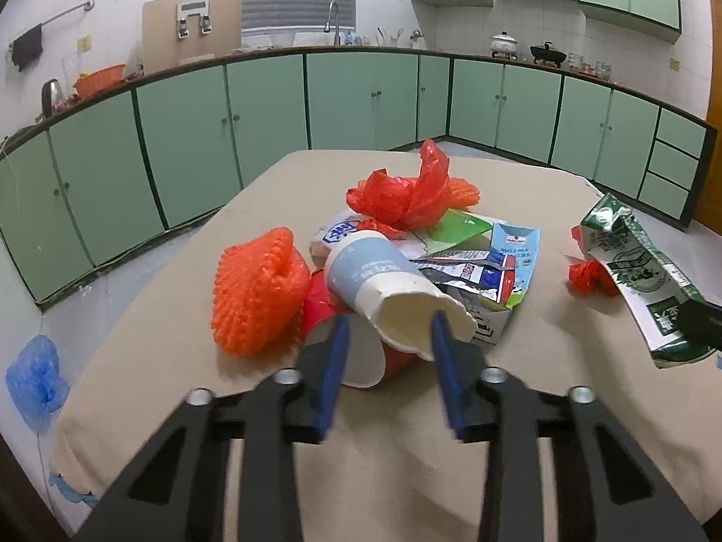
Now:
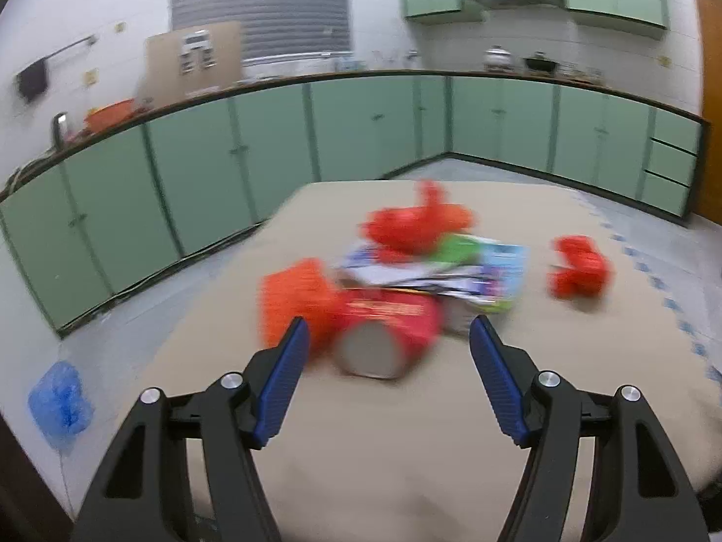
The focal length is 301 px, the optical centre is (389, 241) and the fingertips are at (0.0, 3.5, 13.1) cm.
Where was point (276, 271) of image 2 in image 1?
[239, 243]
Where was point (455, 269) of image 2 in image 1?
[454, 252]
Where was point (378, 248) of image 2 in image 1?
[363, 219]
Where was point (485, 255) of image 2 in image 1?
[489, 237]
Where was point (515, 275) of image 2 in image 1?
[524, 264]
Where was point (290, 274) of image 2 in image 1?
[254, 246]
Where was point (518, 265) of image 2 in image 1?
[527, 251]
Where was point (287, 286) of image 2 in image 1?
[249, 262]
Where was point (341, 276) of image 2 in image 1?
[316, 252]
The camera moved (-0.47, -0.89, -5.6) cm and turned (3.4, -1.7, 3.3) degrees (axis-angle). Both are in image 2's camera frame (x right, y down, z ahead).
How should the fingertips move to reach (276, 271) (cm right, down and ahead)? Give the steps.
Match in image 1: (239, 243)
Lens distortion: too large to triangulate
Depth by eye ≈ 34.3 cm
Right of the camera ≈ -13.6 cm
Down from the camera ≈ 3.6 cm
Offset = (right, down, depth) − fingertips = (-13.6, 3.6, 34.3) − (0.0, 3.5, 13.1) = (-13.6, 0.1, 21.2) cm
Between the fingers? no
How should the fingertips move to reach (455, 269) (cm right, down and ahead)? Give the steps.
Match in image 1: (454, 252)
Lens distortion: too large to triangulate
Depth by eye ≈ 29.7 cm
Right of the camera ≈ 6.7 cm
Down from the camera ≈ 2.8 cm
Offset = (right, down, depth) − fingertips = (6.7, 2.8, 29.7) − (0.0, 3.5, 13.1) = (6.7, -0.7, 16.6) cm
Between the fingers? no
